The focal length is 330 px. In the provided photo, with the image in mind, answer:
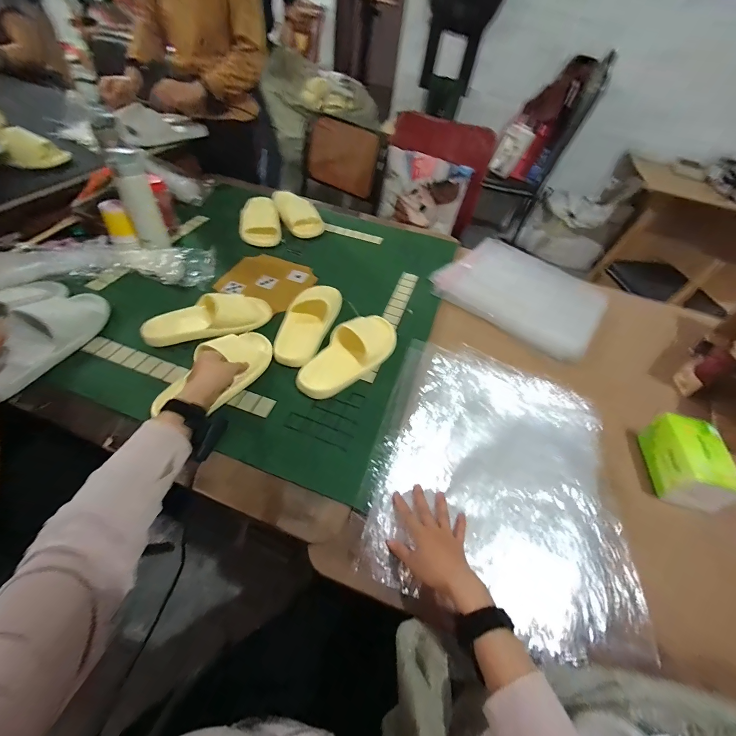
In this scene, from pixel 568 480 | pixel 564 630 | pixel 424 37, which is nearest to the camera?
pixel 564 630

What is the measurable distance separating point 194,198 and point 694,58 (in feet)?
7.300

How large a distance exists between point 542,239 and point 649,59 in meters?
0.857

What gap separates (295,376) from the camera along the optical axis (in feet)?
2.076

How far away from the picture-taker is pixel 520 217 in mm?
2032

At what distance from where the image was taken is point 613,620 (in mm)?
452

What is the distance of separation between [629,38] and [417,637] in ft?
8.029

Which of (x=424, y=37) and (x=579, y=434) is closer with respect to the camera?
(x=579, y=434)

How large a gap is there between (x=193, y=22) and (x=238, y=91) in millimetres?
171

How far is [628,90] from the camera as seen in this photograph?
1638 mm

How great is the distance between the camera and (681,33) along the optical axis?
145.3 cm

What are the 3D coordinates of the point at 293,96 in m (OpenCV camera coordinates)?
(-0.337, -1.222, 1.488)

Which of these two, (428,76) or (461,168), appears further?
(428,76)

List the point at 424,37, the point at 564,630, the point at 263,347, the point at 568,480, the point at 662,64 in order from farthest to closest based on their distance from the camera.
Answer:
the point at 424,37 → the point at 662,64 → the point at 263,347 → the point at 568,480 → the point at 564,630

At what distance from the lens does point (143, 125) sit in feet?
3.387

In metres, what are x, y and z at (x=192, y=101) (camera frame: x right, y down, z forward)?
(-0.576, -0.877, 1.089)

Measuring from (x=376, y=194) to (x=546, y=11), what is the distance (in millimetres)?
1262

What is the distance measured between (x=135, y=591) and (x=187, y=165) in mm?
1259

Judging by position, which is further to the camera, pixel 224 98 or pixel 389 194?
pixel 389 194

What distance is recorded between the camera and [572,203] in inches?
73.83

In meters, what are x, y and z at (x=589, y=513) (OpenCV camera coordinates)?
(0.350, 0.231, 0.524)

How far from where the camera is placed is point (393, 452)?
56.2 cm

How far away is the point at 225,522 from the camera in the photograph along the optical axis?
1016mm
